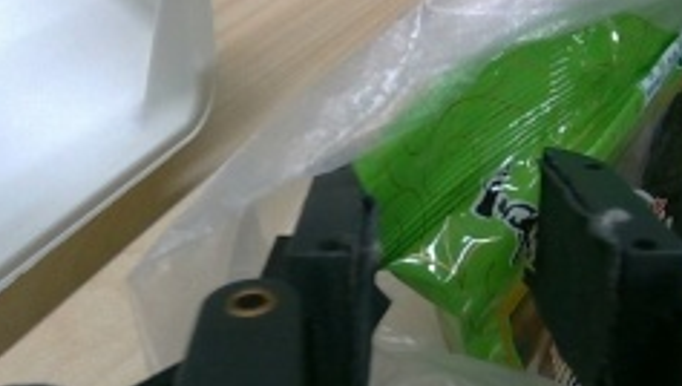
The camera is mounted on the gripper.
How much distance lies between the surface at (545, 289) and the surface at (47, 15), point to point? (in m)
0.207 m
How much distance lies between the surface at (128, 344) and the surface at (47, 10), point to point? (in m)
0.125 m
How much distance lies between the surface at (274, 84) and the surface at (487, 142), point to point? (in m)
0.156 m
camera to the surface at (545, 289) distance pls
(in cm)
9.4 cm
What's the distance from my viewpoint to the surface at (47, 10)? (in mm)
232 mm
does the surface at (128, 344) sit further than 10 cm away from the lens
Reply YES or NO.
YES
